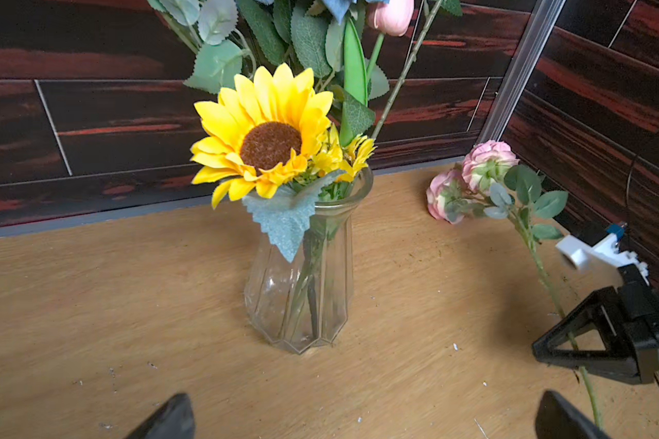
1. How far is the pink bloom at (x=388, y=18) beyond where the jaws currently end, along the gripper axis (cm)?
22.2 centimeters.
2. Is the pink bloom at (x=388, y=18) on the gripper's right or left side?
Right.
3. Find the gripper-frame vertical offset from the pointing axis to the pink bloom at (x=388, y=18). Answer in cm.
9.2 centimeters up.
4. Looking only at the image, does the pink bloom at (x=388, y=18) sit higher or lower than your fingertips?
Higher.
